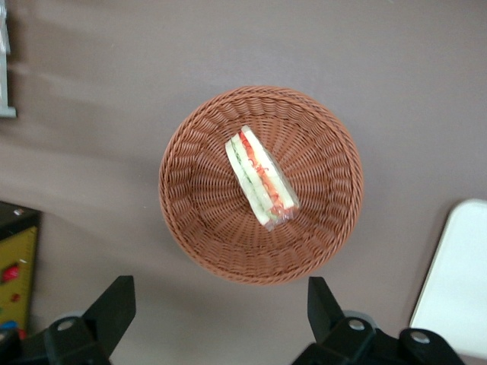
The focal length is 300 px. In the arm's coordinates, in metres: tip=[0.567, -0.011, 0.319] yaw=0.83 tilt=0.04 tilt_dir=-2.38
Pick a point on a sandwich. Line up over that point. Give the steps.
Sandwich: at (261, 176)
Where the gripper would land: (244, 186)
Error right in the picture ≈ 0.025 m
Error up in the picture ≈ 0.029 m
Picture right, in the arm's axes = (cos(yaw), sin(yaw)) = (cos(0.83), sin(0.83)) = (0.675, 0.738)
Picture up, in the arm's axes = (-sin(yaw), cos(yaw)) = (-0.738, 0.675)
Move = error right · picture right + error up · picture up = 0.025 · (0.675, 0.738) + 0.029 · (-0.738, 0.675) = (-0.005, 0.038) m
Target = tip + move = (0.567, -0.011) + (-0.005, 0.038) = (0.562, 0.027) m
Distance to move = √((-0.005)² + 0.038²) = 0.038 m
Already lined up (within 0.02 m)? 0.038 ≥ 0.02, so no
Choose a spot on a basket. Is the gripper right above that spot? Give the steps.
Basket: at (198, 213)
Where the gripper would land: (244, 186)
Error right in the picture ≈ -0.075 m
Error up in the picture ≈ -0.042 m
Picture right, in the arm's axes = (cos(yaw), sin(yaw)) = (cos(0.83), sin(0.83)) = (0.675, 0.738)
Picture up, in the arm's axes = (-sin(yaw), cos(yaw)) = (-0.738, 0.675)
Move = error right · picture right + error up · picture up = -0.075 · (0.675, 0.738) + (-0.042) · (-0.738, 0.675) = (-0.020, -0.084) m
Target = tip + move = (0.567, -0.011) + (-0.020, -0.084) = (0.547, -0.095) m
Distance to move = √((-0.020)² + (-0.084)²) = 0.086 m
Lined up (within 0.02 m)? 0.086 ≥ 0.02, so no
